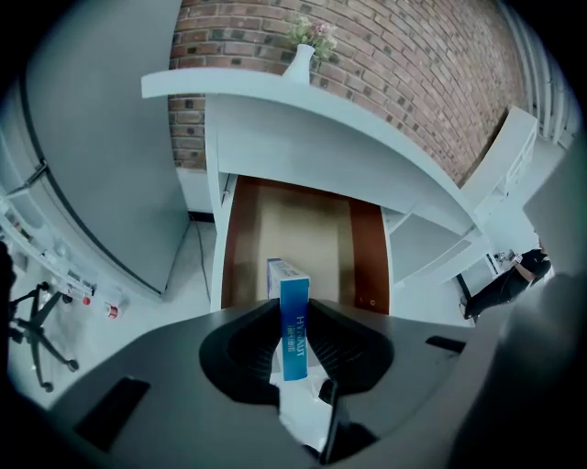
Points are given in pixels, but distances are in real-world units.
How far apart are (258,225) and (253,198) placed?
68 millimetres

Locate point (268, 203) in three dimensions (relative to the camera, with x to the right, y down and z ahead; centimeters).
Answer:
(-6.2, -7.2, 31.6)

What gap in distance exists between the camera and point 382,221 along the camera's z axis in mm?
266

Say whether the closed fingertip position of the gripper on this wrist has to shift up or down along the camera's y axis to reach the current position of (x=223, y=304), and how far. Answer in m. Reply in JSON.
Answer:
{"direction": "down", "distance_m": 0.045}

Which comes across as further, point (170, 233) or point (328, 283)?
point (170, 233)

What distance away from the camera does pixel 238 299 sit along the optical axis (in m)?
0.250

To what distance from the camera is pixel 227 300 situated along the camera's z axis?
0.653ft

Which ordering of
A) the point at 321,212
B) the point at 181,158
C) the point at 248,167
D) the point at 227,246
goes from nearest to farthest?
the point at 248,167 → the point at 227,246 → the point at 321,212 → the point at 181,158

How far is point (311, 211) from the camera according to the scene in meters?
0.341

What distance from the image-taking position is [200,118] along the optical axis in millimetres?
446

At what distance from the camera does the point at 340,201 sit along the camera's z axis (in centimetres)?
37.2

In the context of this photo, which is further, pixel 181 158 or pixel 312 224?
pixel 181 158

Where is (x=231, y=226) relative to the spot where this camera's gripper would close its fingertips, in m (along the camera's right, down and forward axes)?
(-0.107, -0.065, 0.095)

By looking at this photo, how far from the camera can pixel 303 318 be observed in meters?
0.098

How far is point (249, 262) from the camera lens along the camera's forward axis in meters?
0.275

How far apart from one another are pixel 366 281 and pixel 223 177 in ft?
1.128

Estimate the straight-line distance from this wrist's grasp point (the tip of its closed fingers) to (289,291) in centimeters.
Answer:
2.0

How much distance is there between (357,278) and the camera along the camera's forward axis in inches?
12.66

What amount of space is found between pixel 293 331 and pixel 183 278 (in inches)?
33.37

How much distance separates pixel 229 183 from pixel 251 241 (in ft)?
0.435

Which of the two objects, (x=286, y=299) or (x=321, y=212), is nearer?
(x=286, y=299)

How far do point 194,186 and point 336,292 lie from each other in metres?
0.888

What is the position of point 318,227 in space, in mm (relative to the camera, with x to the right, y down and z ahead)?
(59, -16, 335)

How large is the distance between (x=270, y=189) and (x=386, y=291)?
0.344 meters

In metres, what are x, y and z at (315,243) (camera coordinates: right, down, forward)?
(0.050, 0.021, 0.324)

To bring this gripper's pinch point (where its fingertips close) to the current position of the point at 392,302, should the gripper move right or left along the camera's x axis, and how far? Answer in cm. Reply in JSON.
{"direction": "right", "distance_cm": 18.5}

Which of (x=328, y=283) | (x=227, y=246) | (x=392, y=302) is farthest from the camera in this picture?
(x=328, y=283)
